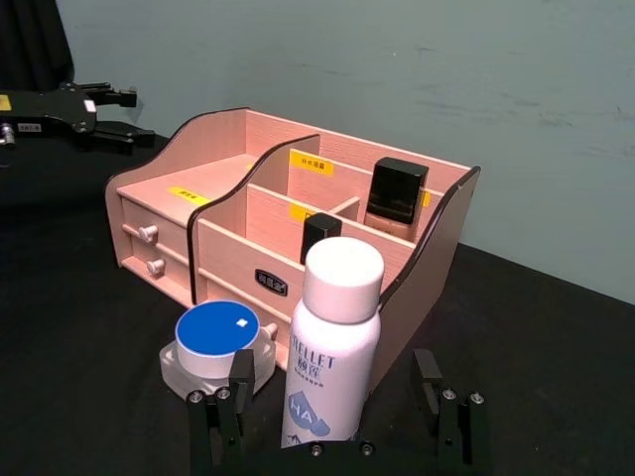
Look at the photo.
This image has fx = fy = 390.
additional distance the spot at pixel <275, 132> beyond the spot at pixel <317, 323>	27.1 centimetres
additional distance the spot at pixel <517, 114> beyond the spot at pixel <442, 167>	8.4 centimetres
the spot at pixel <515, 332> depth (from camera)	36.2 centimetres
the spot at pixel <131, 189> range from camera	36.0 centimetres
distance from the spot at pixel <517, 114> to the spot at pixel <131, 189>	41.5 centimetres
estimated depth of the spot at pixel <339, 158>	41.0 centimetres
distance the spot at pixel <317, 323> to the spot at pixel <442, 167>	23.3 centimetres
